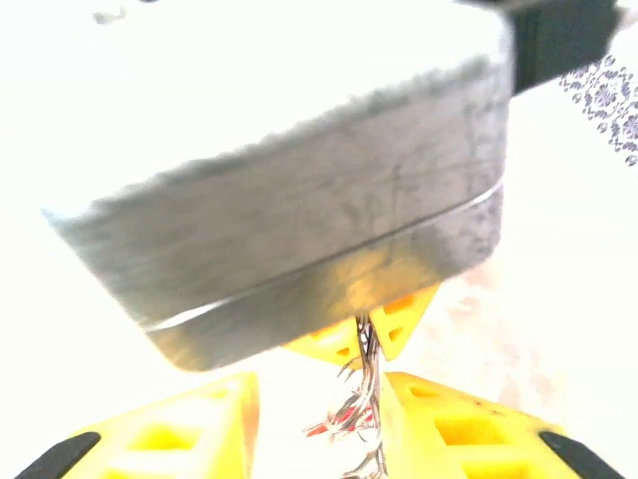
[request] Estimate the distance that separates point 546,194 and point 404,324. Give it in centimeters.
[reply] approximately 44.6cm
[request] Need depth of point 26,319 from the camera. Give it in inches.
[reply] approximately 11.2in
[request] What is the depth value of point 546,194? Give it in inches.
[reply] approximately 19.0in
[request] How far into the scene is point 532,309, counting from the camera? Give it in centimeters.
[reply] approximately 38.0cm
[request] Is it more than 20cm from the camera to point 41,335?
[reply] yes
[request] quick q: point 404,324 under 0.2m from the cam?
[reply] yes
